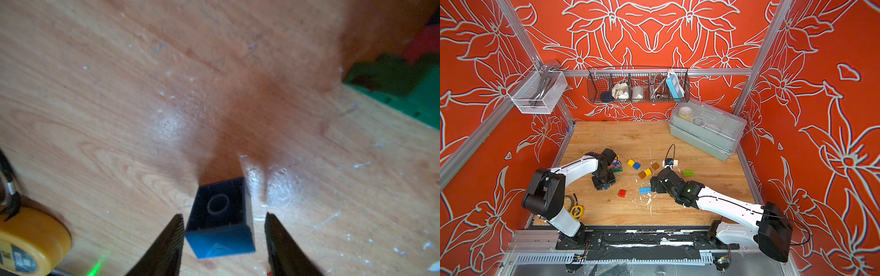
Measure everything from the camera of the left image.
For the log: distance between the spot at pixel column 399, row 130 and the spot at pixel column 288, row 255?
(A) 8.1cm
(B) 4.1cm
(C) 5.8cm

A

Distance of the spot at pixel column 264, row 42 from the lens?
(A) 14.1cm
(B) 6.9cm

B

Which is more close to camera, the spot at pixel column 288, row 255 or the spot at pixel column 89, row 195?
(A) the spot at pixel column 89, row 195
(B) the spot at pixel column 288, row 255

B

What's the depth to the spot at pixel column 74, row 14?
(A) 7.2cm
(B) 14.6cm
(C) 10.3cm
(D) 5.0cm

A

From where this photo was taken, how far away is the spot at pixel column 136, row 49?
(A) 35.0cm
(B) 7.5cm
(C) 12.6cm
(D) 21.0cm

B

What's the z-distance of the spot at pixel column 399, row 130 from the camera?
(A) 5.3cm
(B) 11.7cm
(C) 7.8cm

C

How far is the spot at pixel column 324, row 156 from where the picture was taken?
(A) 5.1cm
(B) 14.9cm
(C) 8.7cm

C

